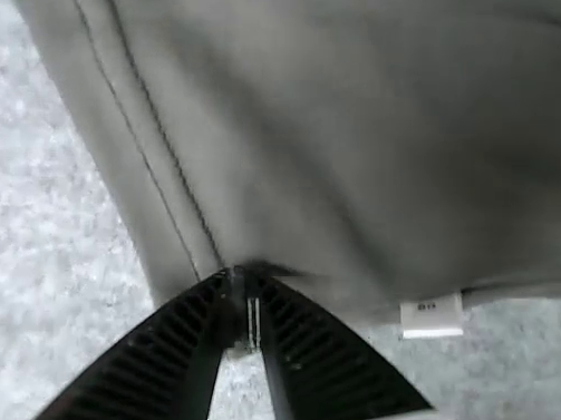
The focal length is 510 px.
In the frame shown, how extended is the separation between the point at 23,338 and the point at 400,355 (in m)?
0.121

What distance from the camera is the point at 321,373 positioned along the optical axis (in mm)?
92

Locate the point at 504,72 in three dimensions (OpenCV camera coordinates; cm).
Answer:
(5.2, -3.2, 12.0)

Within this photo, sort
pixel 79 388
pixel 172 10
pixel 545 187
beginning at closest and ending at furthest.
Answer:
pixel 79 388
pixel 172 10
pixel 545 187

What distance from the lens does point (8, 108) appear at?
0.407 ft

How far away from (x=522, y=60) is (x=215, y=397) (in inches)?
5.40

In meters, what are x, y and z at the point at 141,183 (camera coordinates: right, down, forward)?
(-0.036, -0.007, 0.131)

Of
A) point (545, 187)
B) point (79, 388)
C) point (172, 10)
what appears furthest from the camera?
point (545, 187)

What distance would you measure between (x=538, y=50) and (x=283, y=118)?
60 millimetres

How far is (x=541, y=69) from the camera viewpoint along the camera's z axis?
4.71 inches

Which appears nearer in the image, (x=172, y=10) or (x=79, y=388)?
(x=79, y=388)

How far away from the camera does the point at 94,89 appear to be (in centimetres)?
11.9

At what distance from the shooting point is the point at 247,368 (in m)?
0.168

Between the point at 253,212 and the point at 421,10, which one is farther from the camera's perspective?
the point at 253,212

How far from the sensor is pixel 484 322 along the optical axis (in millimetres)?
161

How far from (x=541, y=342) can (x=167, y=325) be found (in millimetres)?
124

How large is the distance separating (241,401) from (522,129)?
122mm

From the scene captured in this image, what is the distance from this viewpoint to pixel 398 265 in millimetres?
146

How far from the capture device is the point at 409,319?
0.151 metres

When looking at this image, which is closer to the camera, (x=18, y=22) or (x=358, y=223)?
(x=18, y=22)

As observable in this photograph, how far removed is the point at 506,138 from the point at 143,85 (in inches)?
3.55

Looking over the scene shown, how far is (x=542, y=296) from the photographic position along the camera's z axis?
153 millimetres

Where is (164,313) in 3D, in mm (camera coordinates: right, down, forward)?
(-25, 22, 109)
